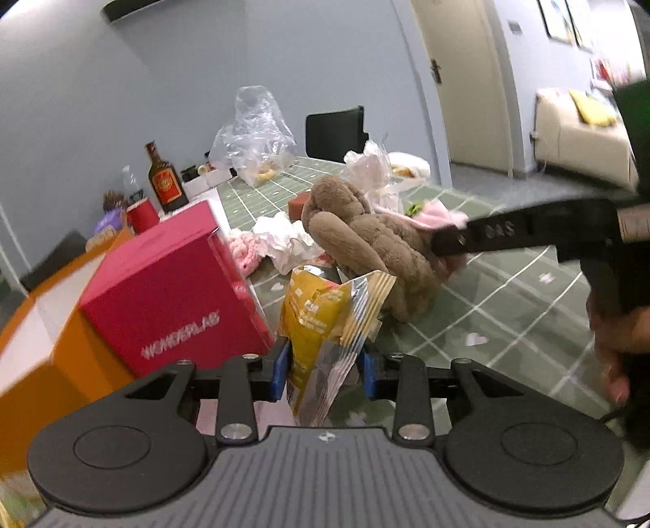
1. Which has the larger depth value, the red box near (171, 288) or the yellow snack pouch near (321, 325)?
the red box
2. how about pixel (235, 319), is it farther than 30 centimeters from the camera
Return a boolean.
false
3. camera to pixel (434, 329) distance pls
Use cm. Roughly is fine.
22 centimeters
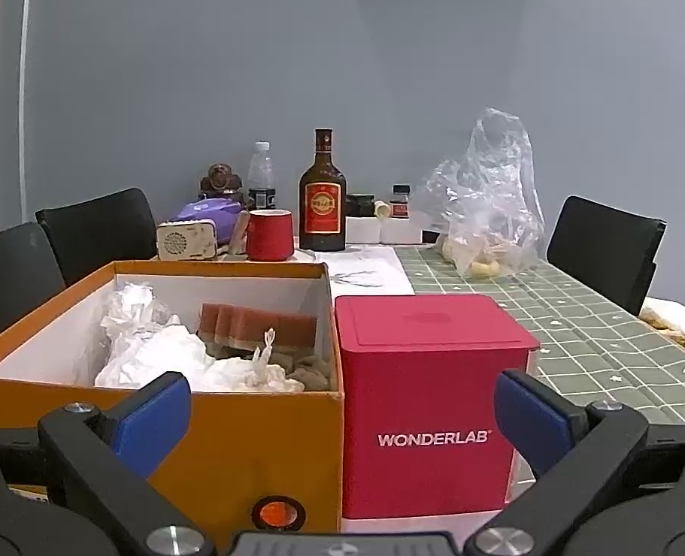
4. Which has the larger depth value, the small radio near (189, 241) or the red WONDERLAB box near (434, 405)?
the small radio
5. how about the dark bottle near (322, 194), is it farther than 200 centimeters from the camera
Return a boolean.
false
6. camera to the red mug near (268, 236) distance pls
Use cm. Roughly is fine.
105 centimeters
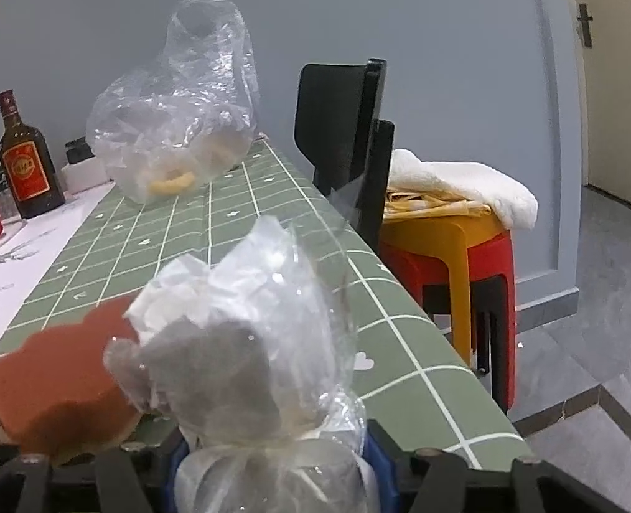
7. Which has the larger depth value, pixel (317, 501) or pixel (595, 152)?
pixel (595, 152)
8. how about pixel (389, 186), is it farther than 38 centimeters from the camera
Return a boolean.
true
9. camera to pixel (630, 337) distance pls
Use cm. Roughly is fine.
123 centimeters
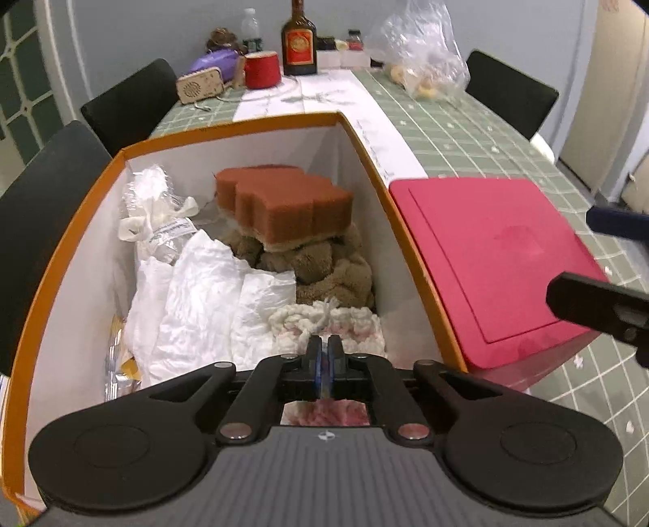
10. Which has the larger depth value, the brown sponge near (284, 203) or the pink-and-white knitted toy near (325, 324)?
the brown sponge
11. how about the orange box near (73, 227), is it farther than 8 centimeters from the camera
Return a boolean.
true
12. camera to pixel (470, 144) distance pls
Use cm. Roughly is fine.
46 centimeters
